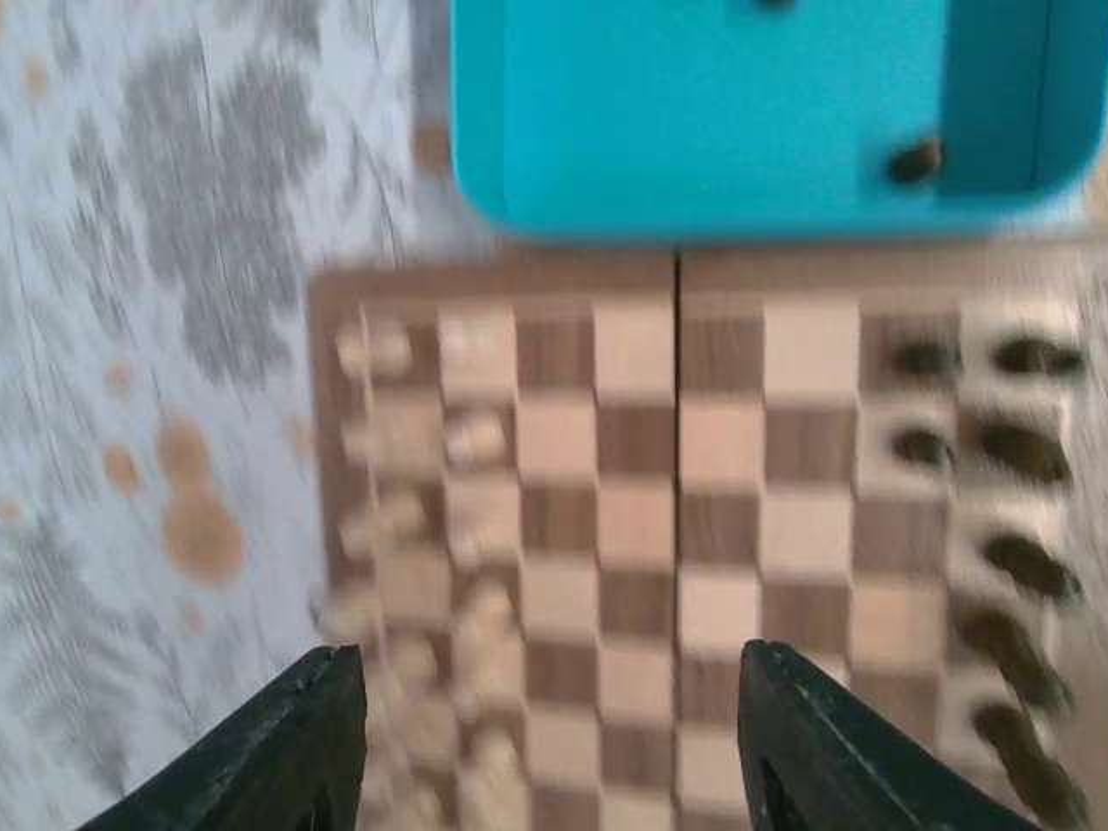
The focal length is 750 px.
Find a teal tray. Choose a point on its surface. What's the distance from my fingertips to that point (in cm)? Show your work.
Where the fingertips would meet: pixel (548, 684), depth ≈ 9.5 cm
Teal tray: pixel (667, 120), depth ≈ 27.4 cm
Ahead = object depth - fingertip depth = 27.4 - 9.5 = 17.9 cm
Right of the fingertips ≈ 4.7 cm
Down from the fingertips ≈ -14.2 cm
Distance = sqrt(ahead^2 + right^2 + down^2) = sqrt(17.9^2 + 4.7^2 + (-14.2)^2) = 23.3 cm
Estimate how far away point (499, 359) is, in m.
0.279
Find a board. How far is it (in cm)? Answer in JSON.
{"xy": [625, 497], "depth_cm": 27.3}
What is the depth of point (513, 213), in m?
0.289
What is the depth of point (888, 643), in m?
0.255
